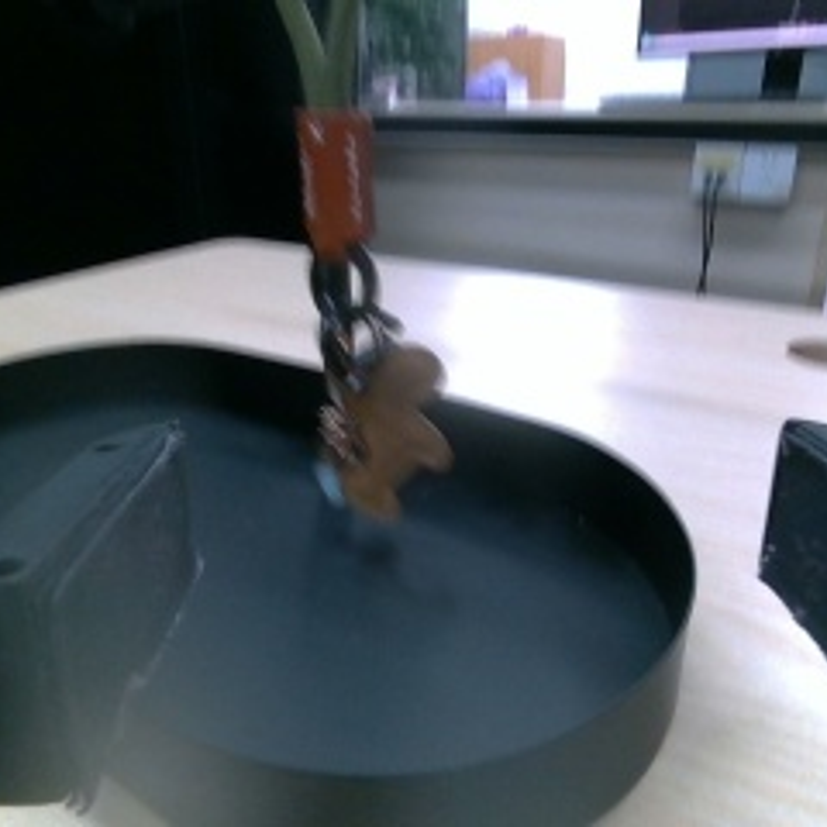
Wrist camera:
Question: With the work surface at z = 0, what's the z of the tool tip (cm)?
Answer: about 8.6 centimetres

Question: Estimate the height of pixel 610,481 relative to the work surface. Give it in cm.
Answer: about 2.6 centimetres

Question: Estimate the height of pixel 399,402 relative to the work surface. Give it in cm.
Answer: about 5.2 centimetres

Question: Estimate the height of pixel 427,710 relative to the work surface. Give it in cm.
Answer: about 0.0 centimetres

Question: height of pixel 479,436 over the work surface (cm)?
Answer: about 2.4 centimetres

